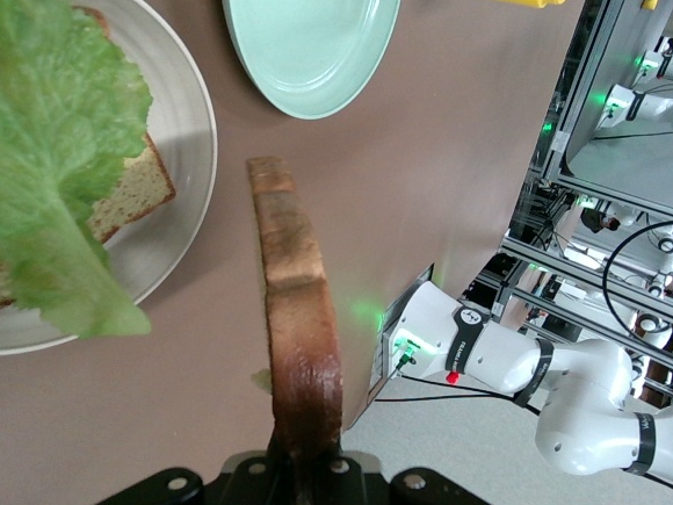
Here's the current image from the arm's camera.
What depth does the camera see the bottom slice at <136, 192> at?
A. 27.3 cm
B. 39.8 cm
A. 27.3 cm
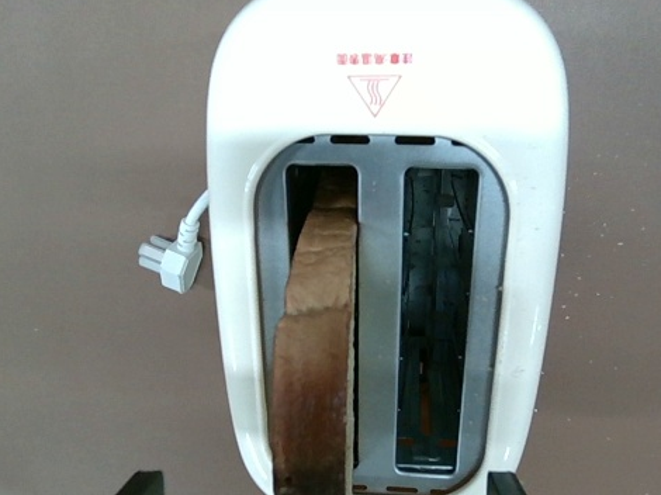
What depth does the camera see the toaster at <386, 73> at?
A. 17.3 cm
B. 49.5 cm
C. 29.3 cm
A. 17.3 cm
